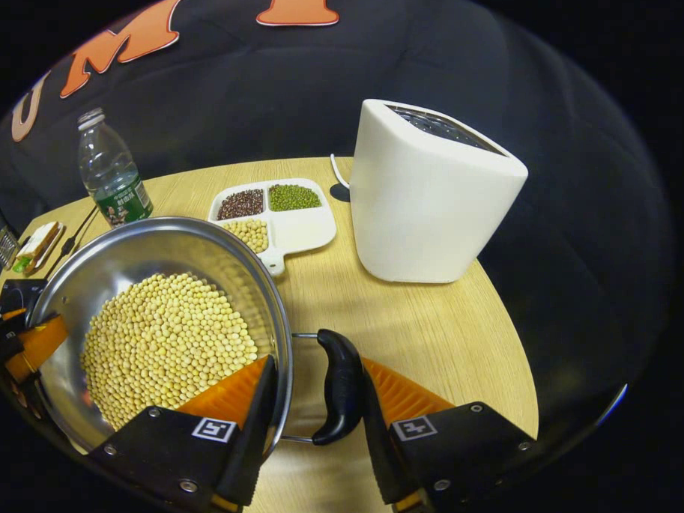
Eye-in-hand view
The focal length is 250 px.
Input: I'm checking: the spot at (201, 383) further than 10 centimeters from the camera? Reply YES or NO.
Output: YES
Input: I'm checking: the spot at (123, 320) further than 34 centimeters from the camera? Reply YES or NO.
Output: NO
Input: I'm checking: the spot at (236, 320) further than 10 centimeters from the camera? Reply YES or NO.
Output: YES
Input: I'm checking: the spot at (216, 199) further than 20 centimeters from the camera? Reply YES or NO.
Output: YES
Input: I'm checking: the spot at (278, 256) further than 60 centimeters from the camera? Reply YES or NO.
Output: NO
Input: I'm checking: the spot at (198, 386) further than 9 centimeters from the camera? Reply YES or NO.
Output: YES
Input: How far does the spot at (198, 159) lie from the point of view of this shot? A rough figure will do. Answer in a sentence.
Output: The camera is separated from the spot at (198, 159) by 45 centimeters.
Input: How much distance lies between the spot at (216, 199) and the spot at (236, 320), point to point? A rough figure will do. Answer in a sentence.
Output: The direct distance between the spot at (216, 199) and the spot at (236, 320) works out to 24 centimeters.
